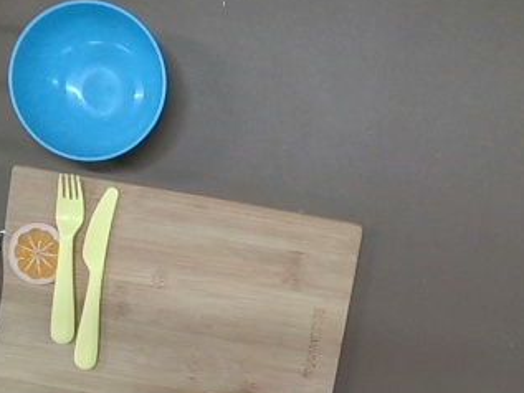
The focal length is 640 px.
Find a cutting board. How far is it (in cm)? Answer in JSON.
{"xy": [225, 294], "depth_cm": 60.4}
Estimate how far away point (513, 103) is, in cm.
60.0
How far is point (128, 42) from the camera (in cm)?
56.7
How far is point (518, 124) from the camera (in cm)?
60.2
